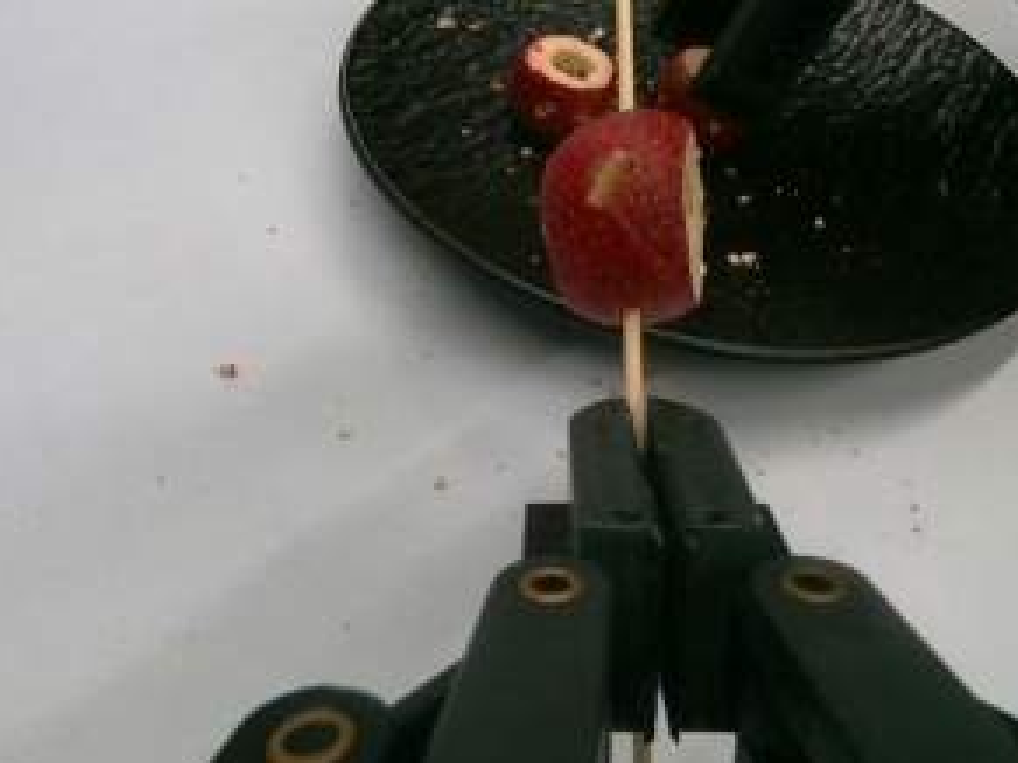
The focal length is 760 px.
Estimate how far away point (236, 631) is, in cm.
13.7
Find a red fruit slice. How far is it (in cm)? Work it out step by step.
Position in the image: (624, 187)
Endpoints: (620, 113), (620, 320)
Apparent size = 320 - 113 = 207 px
Actual size: about 2.5 cm
Distance from the camera = focal length * actual size / apparent size = 760 * 2.5 / 207 = 9.2 cm
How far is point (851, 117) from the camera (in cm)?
24.0
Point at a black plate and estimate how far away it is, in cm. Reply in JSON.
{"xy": [890, 201], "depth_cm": 21.4}
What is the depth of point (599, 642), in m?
0.063
